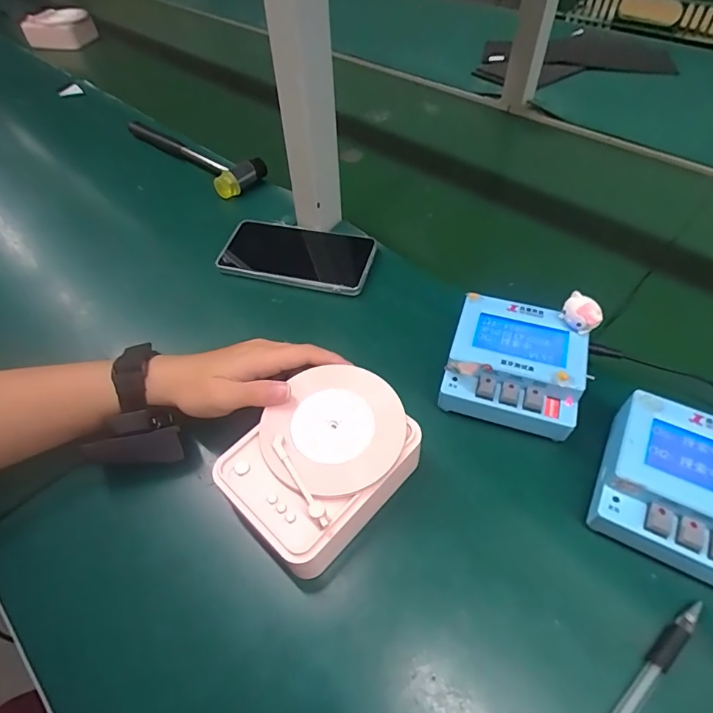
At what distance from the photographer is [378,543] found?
49.9 cm

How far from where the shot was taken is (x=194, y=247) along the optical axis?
118.9 centimetres

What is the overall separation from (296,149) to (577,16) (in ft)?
3.226

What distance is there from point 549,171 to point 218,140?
70.7 cm

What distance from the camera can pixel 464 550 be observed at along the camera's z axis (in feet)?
1.515

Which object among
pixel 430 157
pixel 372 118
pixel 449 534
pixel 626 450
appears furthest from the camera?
pixel 372 118

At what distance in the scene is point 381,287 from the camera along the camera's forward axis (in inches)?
19.62

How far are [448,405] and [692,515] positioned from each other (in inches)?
6.59

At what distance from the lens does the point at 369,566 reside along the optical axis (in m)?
0.501

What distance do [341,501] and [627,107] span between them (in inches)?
34.18

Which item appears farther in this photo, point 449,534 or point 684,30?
point 684,30

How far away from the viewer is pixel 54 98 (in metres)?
0.879

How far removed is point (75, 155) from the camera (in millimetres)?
1035

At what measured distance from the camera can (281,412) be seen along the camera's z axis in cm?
32.3

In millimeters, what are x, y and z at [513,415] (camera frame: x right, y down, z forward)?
(120, 45, 344)

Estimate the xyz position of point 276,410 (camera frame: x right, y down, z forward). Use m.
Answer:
(-0.057, 0.039, 0.323)

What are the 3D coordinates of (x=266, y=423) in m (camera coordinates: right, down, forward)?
(-0.065, 0.048, 0.323)

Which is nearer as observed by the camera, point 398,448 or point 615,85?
point 398,448

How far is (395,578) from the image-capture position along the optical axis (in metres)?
0.488

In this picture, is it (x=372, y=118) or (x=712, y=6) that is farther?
(x=712, y=6)

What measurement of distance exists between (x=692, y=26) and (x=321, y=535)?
4.152 ft

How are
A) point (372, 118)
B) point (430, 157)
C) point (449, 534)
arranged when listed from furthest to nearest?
point (372, 118), point (430, 157), point (449, 534)

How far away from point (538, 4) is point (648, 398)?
1.911 feet
